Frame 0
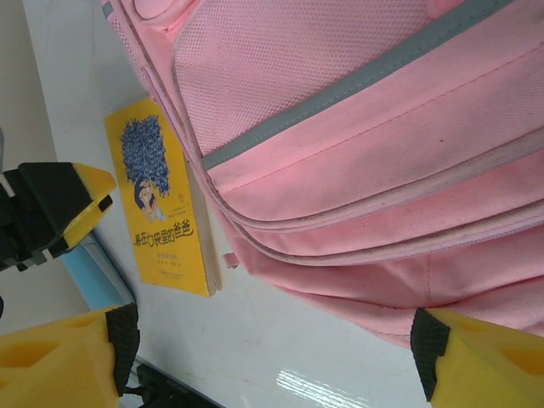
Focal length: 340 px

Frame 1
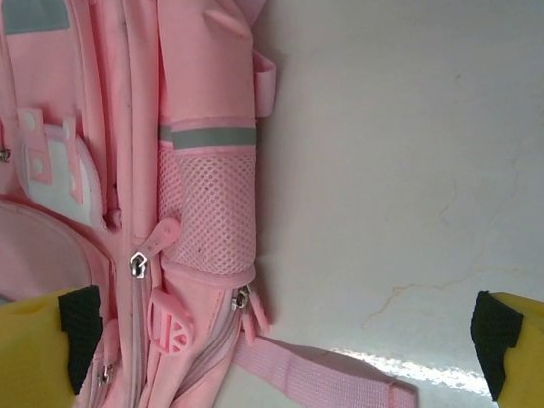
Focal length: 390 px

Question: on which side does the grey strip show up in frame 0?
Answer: right

